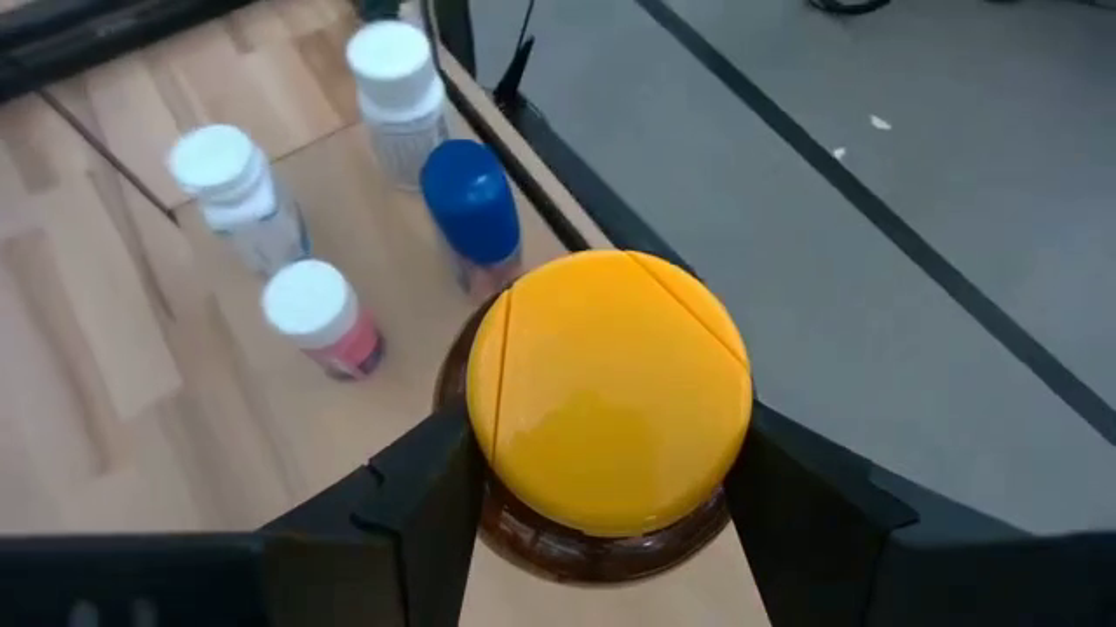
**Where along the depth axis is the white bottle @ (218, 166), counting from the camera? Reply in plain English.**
The white bottle @ (218, 166) is at a depth of 27.9 centimetres.

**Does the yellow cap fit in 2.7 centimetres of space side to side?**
No

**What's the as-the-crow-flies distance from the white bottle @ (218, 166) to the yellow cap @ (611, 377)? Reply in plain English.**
Taking depth into account, the white bottle @ (218, 166) and the yellow cap @ (611, 377) are 27.0 centimetres apart.

